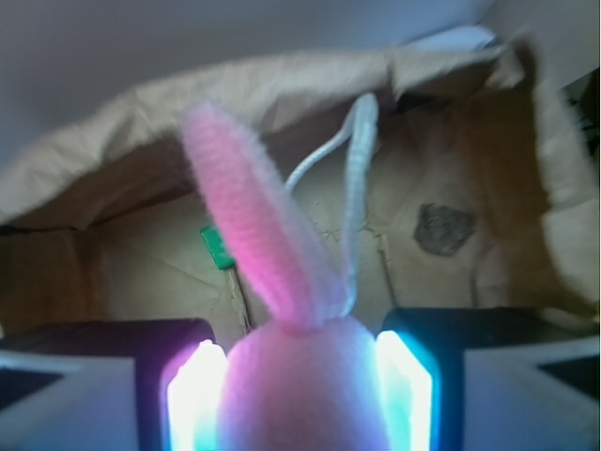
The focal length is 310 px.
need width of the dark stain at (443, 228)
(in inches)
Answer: 1.3
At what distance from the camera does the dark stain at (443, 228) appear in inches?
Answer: 7.6
